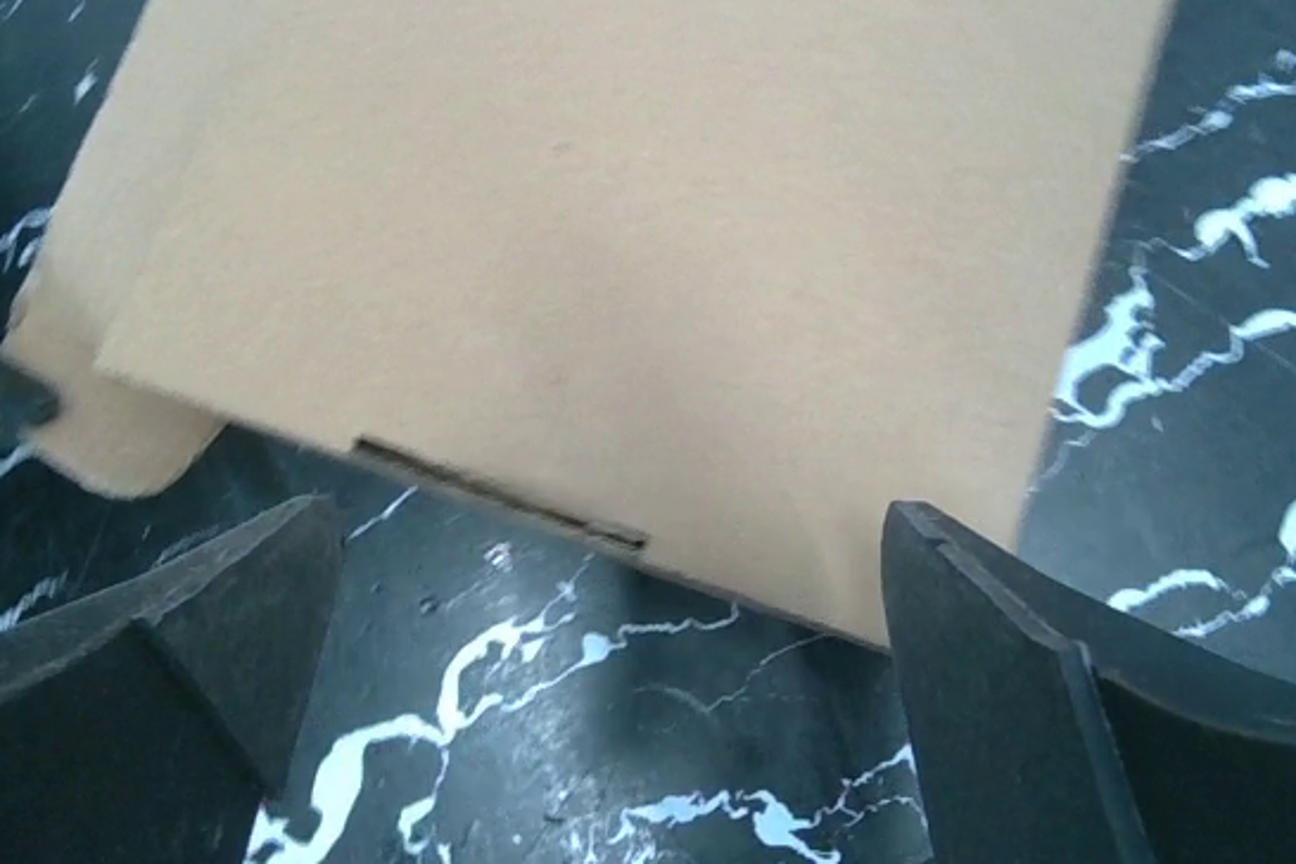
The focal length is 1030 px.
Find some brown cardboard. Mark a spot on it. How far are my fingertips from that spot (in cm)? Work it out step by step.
Where the fingertips would meet: pixel (602, 522), depth ≈ 14.9 cm
Brown cardboard: pixel (630, 233), depth ≈ 19.6 cm
Forward = object depth − fingertip depth = 19.6 − 14.9 = 4.7 cm
Right of the fingertips ≈ 0.3 cm
Down from the fingertips ≈ -4.9 cm
Distance = √(forward² + right² + down²) = √(4.7² + 0.3² + (-4.9)²) = 6.8 cm
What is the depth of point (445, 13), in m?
0.211
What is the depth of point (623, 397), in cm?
18.9
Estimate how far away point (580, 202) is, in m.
0.198
